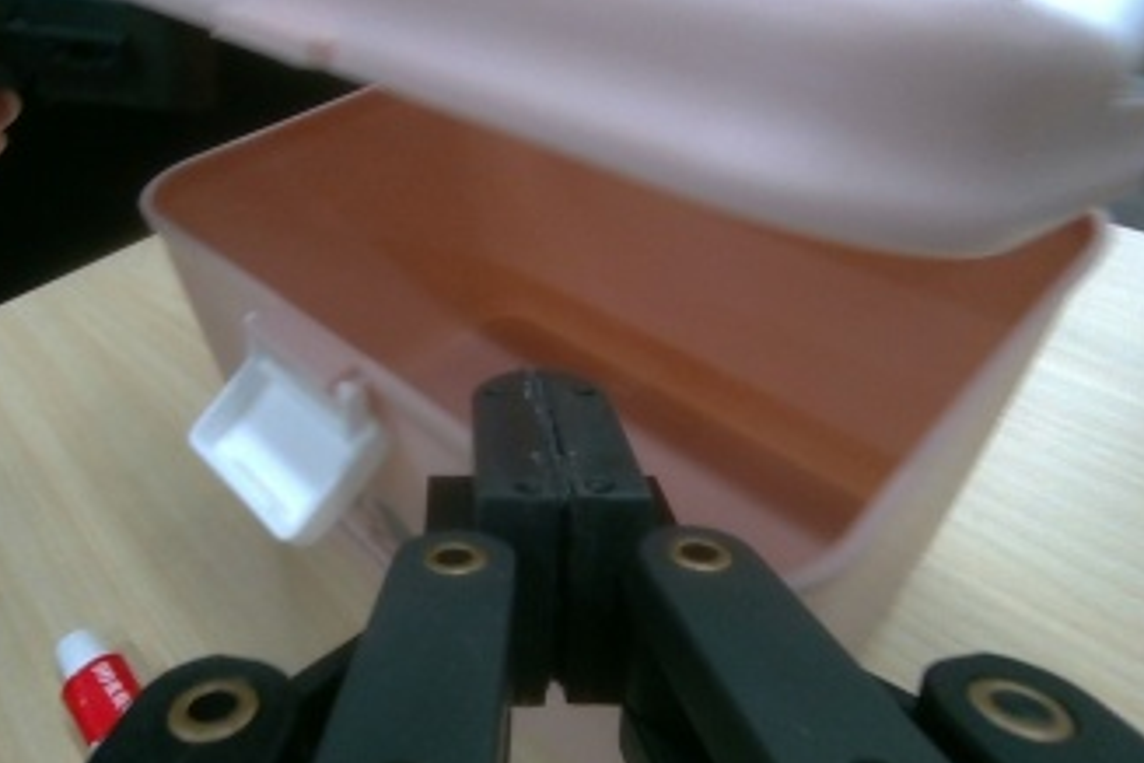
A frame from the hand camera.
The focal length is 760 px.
If the white latch were nudged slightly to the right in the image, would the gap between it and the tube in the photo shrink?
Answer:
no
After flipping this image so left swaps with right, is the white latch on the right or left?
Answer:
right
Is a small rightward camera yaw a good way to centre the tube?
Answer:
no
